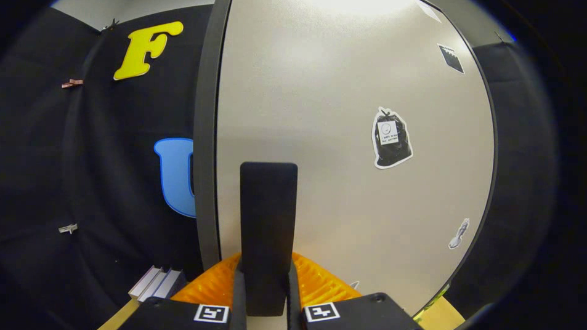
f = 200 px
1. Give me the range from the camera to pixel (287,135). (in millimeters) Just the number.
139
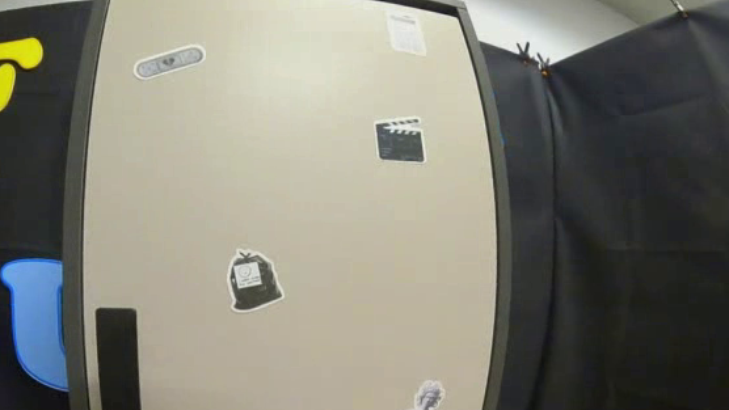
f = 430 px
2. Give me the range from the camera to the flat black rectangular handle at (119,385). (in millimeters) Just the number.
253
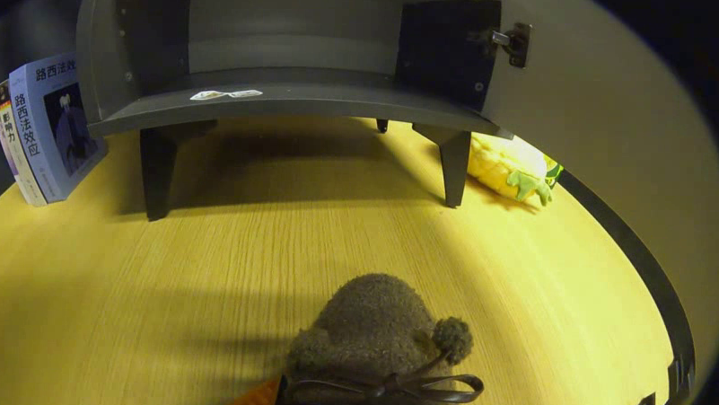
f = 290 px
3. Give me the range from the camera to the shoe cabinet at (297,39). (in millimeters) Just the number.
394
